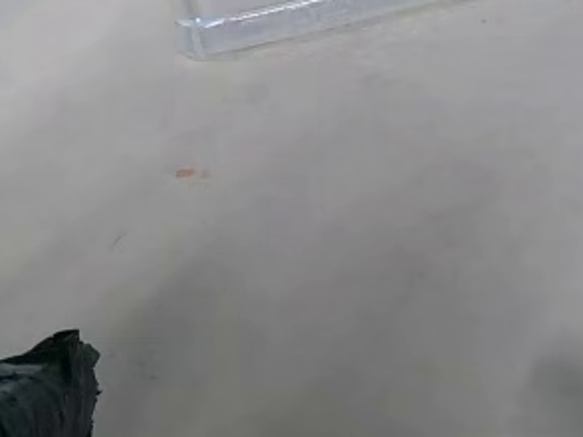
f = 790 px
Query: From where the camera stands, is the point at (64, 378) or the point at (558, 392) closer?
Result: point at (64, 378)
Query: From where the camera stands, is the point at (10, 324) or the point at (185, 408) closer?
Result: point at (185, 408)
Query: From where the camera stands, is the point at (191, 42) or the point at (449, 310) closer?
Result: point at (449, 310)
